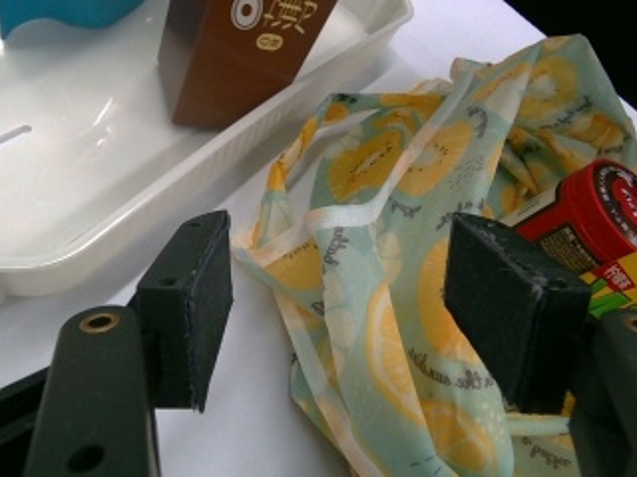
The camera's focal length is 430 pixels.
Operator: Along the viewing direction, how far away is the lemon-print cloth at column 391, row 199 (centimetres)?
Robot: 19.0 centimetres
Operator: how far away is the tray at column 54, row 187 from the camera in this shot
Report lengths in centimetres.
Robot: 17.4 centimetres
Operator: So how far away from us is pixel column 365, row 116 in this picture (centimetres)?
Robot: 24.8 centimetres
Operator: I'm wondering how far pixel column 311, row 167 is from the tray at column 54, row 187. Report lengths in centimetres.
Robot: 12.5 centimetres
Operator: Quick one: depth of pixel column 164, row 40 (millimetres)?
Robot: 208 millimetres
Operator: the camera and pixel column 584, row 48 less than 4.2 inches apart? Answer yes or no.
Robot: no
